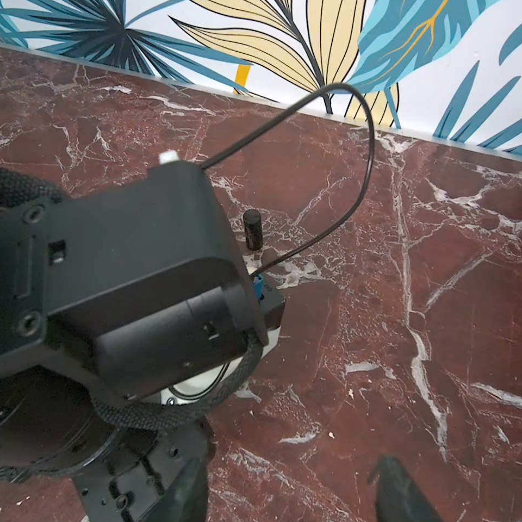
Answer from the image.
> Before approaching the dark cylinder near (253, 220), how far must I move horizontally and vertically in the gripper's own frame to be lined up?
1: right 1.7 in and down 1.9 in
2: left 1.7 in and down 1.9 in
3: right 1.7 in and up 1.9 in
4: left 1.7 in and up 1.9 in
2
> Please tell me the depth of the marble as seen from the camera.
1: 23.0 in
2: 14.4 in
2
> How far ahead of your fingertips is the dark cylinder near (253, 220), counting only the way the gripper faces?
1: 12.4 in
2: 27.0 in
1
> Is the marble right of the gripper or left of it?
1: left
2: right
2
